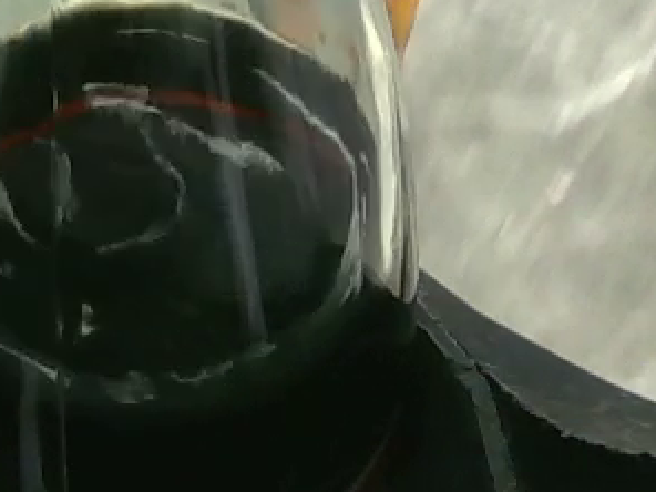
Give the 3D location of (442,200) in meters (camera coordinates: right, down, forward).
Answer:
(0.056, -0.024, 0.451)

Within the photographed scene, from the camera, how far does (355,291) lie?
9.3 centimetres

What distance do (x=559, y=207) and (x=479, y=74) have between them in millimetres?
85

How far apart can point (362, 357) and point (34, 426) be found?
0.035 m

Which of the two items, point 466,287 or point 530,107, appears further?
point 530,107

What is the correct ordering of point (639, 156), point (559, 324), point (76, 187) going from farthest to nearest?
1. point (639, 156)
2. point (559, 324)
3. point (76, 187)

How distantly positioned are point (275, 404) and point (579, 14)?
0.469 meters

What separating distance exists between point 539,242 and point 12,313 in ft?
1.280

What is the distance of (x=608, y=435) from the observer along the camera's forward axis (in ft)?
0.234

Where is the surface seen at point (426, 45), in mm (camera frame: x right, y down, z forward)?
(54, -111, 488)

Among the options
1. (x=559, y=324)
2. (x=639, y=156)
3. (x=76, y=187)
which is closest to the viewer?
(x=76, y=187)

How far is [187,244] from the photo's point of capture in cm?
8.3

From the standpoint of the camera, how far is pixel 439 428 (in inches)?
3.88

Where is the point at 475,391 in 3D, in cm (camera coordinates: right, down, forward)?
(1.4, 1.4, 8.8)

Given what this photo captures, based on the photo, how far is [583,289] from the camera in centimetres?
44.1

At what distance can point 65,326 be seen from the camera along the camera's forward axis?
0.081m

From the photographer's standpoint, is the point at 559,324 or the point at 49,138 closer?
the point at 49,138

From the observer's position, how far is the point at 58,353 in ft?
0.266

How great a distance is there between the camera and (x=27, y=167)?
82mm

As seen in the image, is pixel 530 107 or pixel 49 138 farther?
pixel 530 107

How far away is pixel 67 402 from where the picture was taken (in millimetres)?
82

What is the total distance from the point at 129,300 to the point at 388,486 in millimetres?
58

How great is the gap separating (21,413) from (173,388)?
15mm
